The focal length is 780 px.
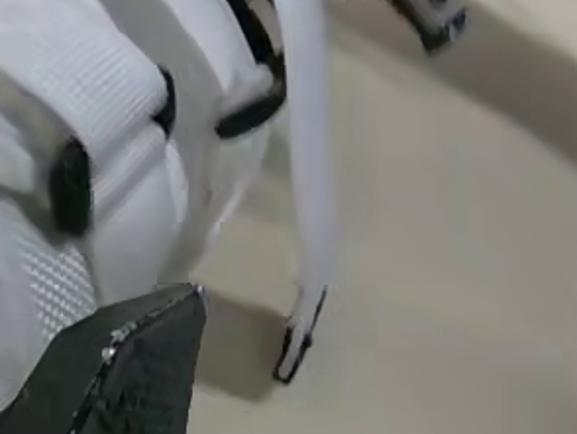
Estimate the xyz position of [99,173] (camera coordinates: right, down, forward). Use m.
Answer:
(-0.026, -0.006, 0.112)

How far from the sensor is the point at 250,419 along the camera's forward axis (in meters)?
0.167

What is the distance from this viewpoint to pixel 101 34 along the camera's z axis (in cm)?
11.7

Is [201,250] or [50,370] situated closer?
[50,370]

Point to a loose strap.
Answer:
(305, 156)

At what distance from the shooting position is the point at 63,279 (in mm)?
110

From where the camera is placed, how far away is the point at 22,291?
106 mm

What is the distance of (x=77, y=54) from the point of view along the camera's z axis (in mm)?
111

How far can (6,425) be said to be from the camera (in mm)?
67

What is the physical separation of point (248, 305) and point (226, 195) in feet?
0.086

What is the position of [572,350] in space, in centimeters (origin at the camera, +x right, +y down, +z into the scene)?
(8.4, 3.9, 21.9)

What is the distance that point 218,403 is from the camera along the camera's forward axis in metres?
0.166

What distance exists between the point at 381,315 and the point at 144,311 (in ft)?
0.391

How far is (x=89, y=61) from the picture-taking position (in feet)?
0.368

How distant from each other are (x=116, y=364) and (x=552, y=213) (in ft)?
0.689

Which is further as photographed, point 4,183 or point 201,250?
point 201,250

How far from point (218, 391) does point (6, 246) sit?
7.5cm
